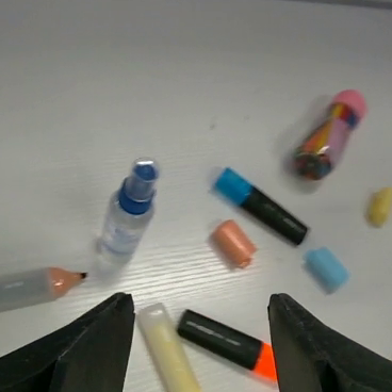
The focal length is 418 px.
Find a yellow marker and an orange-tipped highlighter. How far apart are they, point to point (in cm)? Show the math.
Yellow marker: pixel (171, 361), depth ≈ 33.1 cm
Orange-tipped highlighter: pixel (229, 343), depth ≈ 34.6 cm
Offset in the image plane ≈ 4.7 cm
Depth offset = 34.6 - 33.1 = 1.5 cm
Total distance = √(offset in the image plane² + depth offset²) = √(4.7² + 1.5²) = 4.9 cm
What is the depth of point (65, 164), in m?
0.367
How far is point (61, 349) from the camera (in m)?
0.093
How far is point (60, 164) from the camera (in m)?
0.365
